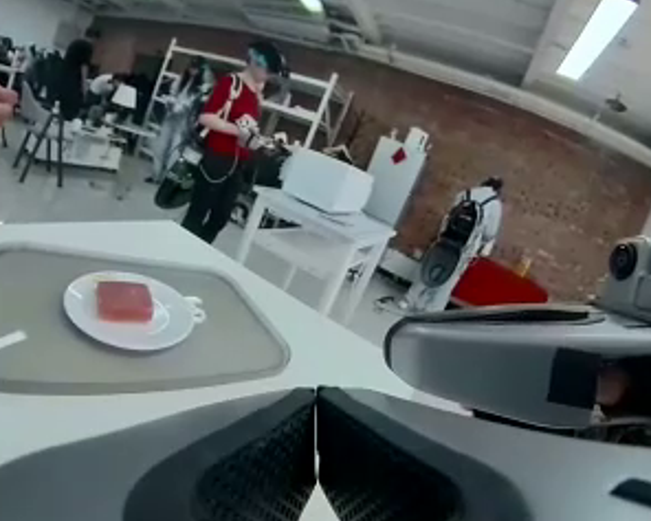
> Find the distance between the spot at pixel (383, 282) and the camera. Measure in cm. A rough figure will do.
Roughly 373 cm
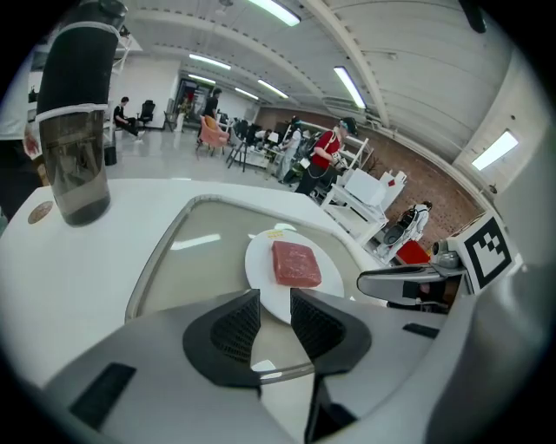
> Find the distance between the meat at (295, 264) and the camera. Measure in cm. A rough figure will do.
Roughly 16 cm
